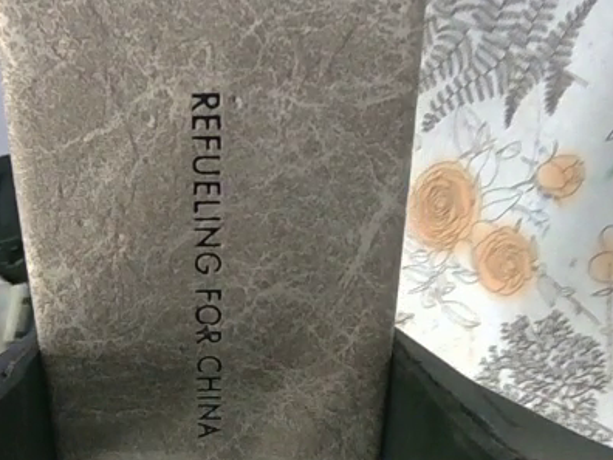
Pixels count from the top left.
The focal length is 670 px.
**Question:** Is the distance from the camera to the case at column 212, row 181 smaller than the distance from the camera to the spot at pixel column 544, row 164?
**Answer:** Yes.

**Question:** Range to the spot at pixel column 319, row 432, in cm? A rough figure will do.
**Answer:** Around 12 centimeters.

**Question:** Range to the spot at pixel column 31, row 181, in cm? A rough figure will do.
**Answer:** Around 10 centimeters.

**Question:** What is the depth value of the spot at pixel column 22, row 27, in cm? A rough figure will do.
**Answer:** Around 9 centimeters.

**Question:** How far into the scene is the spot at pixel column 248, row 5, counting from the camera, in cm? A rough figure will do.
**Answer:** Around 10 centimeters.

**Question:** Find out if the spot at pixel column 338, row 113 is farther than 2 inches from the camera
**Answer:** Yes.

